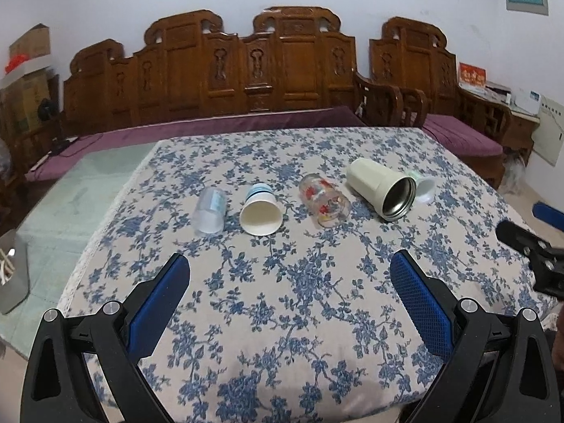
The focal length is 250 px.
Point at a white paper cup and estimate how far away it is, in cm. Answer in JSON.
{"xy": [259, 215], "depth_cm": 40.8}
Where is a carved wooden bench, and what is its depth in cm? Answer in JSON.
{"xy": [218, 82], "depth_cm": 135.2}
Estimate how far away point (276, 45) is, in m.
1.312
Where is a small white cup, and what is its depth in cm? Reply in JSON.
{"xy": [421, 187], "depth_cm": 47.5}
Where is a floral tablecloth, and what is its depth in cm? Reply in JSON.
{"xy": [291, 314], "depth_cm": 29.4}
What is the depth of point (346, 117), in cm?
129.5
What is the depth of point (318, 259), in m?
0.377
